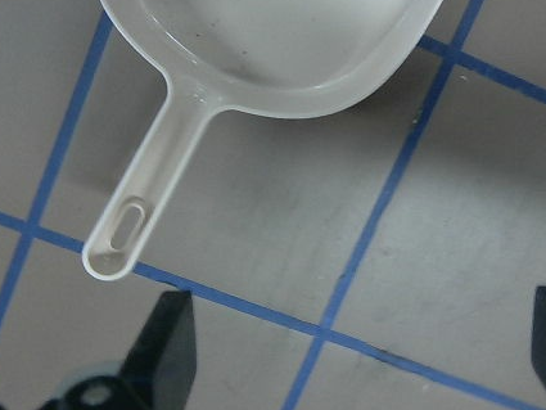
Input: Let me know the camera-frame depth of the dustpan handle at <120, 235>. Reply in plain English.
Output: In camera coordinates, the dustpan handle at <120, 235> has a depth of 38.2 cm.
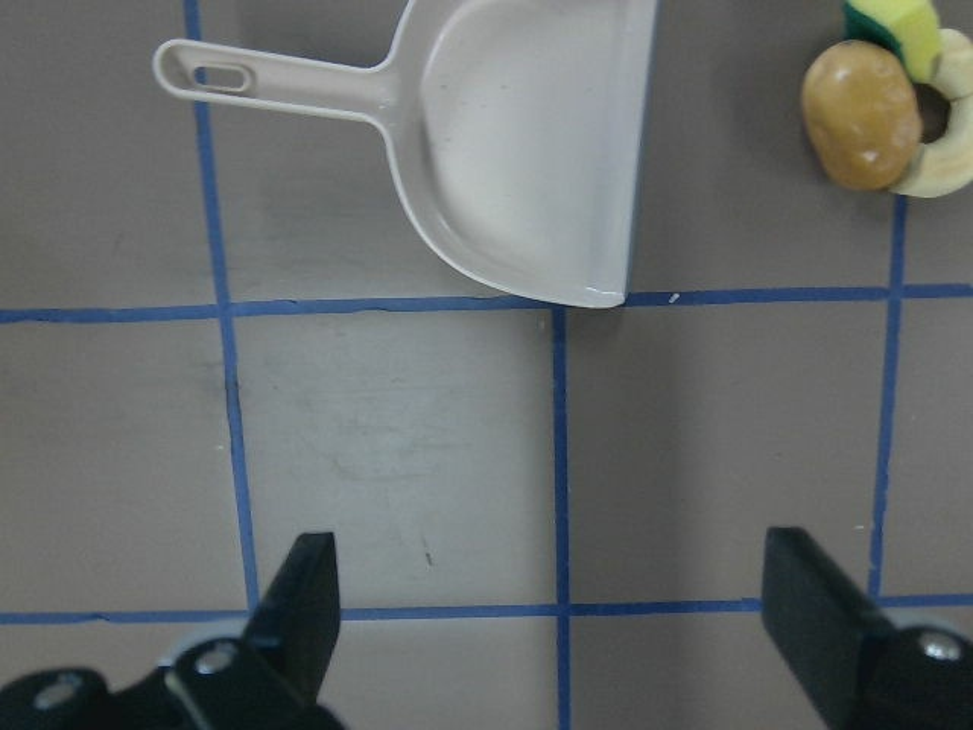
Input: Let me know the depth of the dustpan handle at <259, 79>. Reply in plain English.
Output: In camera coordinates, the dustpan handle at <259, 79> has a depth of 40.4 cm.
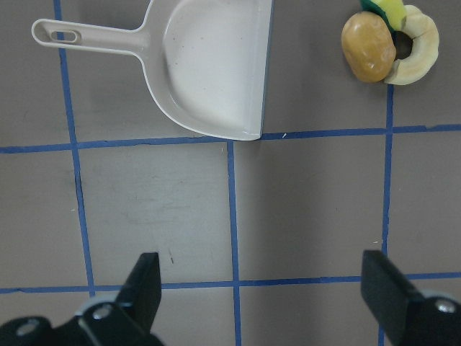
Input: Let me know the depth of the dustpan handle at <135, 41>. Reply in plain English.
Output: In camera coordinates, the dustpan handle at <135, 41> has a depth of 42.7 cm.
